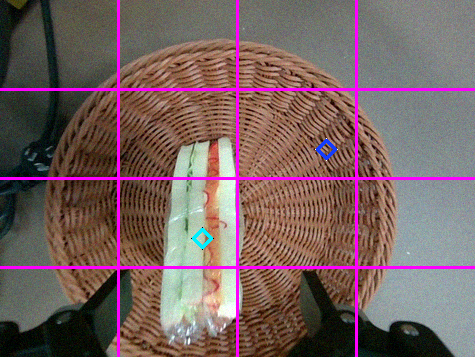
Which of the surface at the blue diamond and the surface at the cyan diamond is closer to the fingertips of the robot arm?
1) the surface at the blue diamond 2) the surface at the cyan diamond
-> 2)
